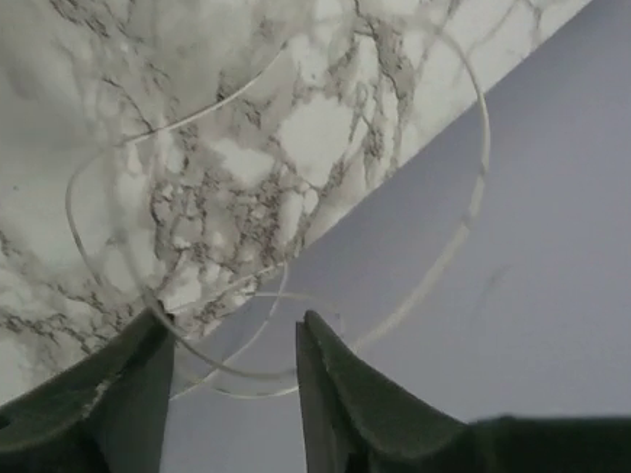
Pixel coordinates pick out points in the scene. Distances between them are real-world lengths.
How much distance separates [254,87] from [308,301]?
157mm

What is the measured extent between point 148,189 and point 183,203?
21 millimetres

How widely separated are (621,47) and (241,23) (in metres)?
0.325

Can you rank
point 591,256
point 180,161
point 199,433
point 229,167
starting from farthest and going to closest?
point 591,256 → point 199,433 → point 229,167 → point 180,161

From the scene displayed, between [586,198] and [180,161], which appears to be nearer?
[180,161]

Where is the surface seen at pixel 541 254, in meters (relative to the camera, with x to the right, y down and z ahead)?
(0.131, 0.011, 0.343)

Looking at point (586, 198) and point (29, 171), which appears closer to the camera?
point (29, 171)

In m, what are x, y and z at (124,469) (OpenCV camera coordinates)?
(-0.028, 0.035, 0.081)

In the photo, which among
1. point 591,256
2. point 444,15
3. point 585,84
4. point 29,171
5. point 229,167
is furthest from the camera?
point 585,84

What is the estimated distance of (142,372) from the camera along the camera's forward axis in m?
0.099

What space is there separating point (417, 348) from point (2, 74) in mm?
250

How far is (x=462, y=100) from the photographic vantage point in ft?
1.137

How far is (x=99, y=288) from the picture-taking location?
226 millimetres

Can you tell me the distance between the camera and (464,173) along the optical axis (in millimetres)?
380

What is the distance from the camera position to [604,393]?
0.297m

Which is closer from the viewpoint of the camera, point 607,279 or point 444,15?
point 444,15

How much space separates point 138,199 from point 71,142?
0.131ft

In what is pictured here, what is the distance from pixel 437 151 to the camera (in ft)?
1.273

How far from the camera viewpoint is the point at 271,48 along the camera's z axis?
0.217 meters

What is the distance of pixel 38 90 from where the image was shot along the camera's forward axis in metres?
0.161

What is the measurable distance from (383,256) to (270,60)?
0.552 feet

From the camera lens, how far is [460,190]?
1.226 feet

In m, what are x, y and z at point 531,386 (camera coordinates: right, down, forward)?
(0.112, 0.078, 0.304)
